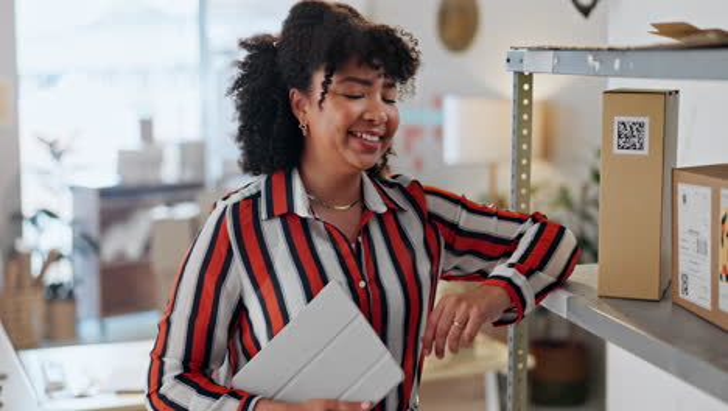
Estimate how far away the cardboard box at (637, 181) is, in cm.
192.2
